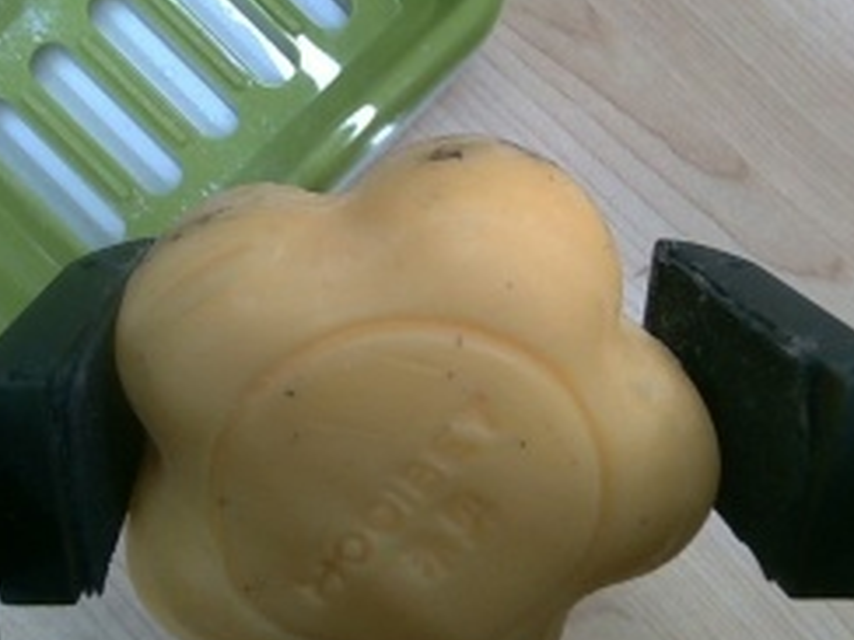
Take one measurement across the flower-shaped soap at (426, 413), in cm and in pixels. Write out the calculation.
Actual size: about 5.2 cm
Opposite edges: (150, 428), (698, 400)
Size in pixels = sqrt((698 - 150)^2 + (428 - 400)^2) = 549 px
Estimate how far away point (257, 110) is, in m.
0.165
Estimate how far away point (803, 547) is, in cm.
7.1
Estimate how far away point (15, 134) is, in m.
0.163
